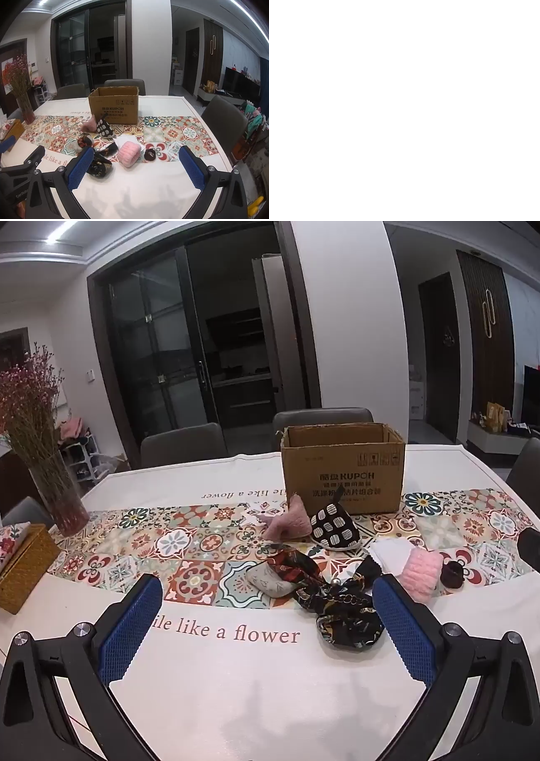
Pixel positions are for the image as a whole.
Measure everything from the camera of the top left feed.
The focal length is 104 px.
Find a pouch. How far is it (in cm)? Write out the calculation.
Position in the image: (104, 129)
Edges: (101, 118), (107, 138)
Apparent size = √((107 − 101)² + (138 − 118)²) = 21 px
Actual size ≈ 8.6 cm
Depth = focal length × actual size / apparent size = 104 × 8.6 / 21 = 42.6 cm
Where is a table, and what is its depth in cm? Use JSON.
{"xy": [134, 194], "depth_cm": 24.2}
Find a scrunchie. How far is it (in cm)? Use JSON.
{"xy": [150, 154], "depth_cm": 35.7}
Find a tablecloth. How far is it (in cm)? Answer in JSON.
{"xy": [151, 194], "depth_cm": 24.0}
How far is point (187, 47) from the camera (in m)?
2.619
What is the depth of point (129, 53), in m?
1.327
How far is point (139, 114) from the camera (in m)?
0.596
